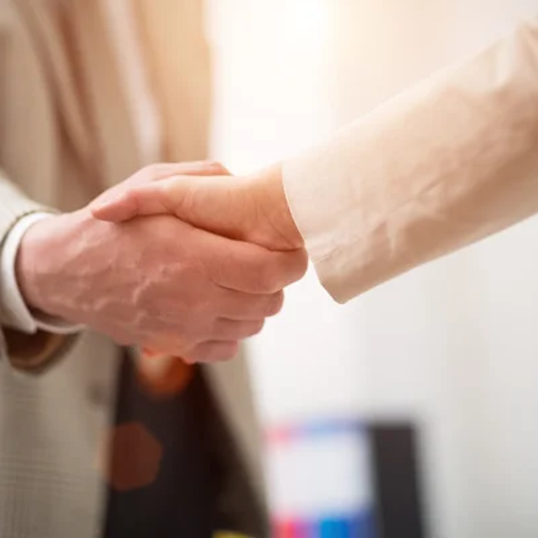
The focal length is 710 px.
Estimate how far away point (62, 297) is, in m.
0.406
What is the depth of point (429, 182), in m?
0.337
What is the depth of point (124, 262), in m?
0.391
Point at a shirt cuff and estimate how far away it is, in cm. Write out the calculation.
Pixel: (12, 291)
Edges: (11, 229), (34, 332)
Size in the image = √((34 - 11)² + (332 - 229)²) = 106 px
Actual size ≈ 6.2 cm
Distance = focal length × actual size / size in the image = 710 × 6.2 / 106 = 41.5 cm
